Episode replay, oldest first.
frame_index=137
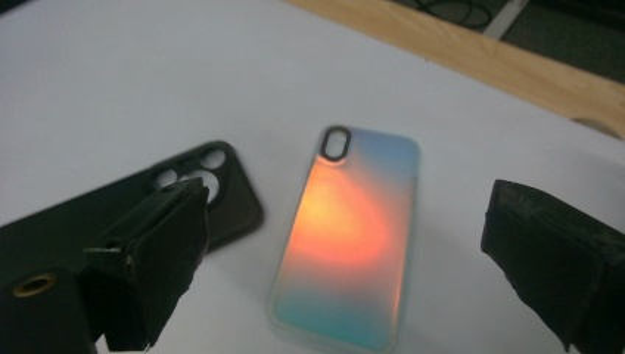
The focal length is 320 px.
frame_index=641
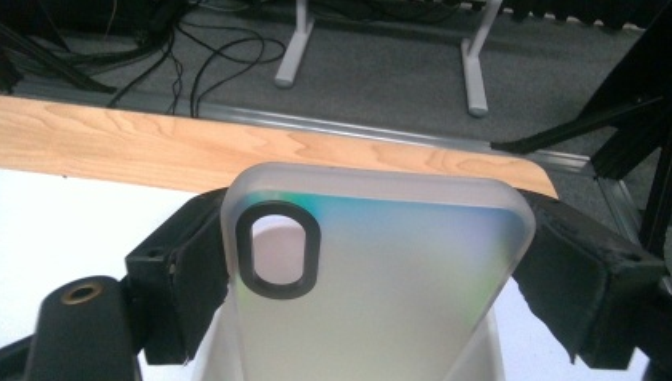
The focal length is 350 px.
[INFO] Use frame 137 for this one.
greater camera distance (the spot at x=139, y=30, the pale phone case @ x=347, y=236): the spot at x=139, y=30
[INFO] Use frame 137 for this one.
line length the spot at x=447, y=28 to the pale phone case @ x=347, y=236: 27.7 centimetres
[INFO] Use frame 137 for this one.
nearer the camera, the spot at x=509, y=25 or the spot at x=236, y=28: the spot at x=236, y=28
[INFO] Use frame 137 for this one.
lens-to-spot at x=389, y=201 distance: 21.8 centimetres
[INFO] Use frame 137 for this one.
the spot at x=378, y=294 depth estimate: 18.8 centimetres
